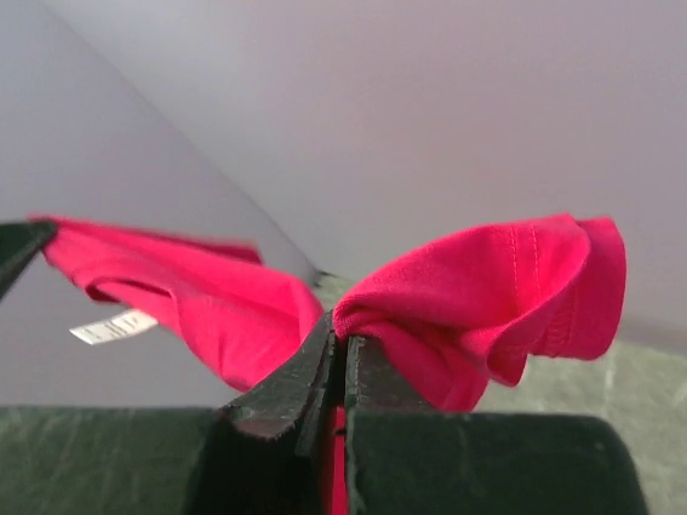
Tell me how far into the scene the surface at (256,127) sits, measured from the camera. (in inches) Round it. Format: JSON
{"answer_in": 24}
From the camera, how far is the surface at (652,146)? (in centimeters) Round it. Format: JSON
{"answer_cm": 33}
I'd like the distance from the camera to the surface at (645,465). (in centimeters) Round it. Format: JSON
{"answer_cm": 46}
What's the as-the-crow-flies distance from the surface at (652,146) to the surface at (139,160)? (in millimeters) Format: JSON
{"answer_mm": 673}
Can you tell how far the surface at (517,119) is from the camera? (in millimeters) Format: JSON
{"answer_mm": 373}
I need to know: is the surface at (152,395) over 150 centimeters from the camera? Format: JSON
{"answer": false}
